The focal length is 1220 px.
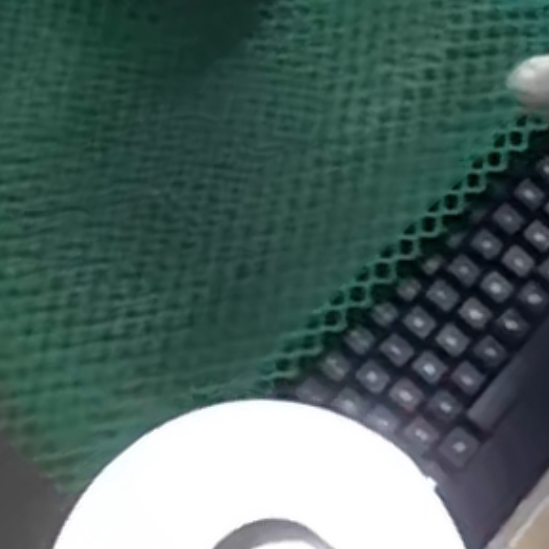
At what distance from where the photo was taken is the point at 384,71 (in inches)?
24.02

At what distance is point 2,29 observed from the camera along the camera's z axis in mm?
626

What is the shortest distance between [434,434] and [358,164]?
15.8 cm

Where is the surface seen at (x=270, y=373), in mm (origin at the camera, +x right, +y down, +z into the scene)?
(-2, 46, 592)

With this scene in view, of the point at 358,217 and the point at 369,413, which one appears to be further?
the point at 369,413

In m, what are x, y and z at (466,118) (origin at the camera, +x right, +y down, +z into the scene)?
(0.096, -0.078, 0.606)

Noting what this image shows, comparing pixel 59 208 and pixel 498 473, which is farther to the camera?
pixel 498 473

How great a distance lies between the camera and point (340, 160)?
60.1 cm

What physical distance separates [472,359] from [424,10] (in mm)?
191

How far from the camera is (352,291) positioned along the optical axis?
1.942ft

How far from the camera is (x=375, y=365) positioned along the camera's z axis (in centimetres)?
66.1

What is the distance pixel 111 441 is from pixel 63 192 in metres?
0.121

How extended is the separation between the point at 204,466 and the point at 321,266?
0.867 ft

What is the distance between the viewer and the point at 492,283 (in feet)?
2.205

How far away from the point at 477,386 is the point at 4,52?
306mm

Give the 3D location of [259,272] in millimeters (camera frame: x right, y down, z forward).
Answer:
(-7, -1, 590)

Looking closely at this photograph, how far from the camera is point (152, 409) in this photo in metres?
0.585

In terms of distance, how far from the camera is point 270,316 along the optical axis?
58.7 cm

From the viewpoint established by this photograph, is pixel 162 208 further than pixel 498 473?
No

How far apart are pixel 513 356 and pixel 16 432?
0.870ft

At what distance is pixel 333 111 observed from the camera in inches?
23.93
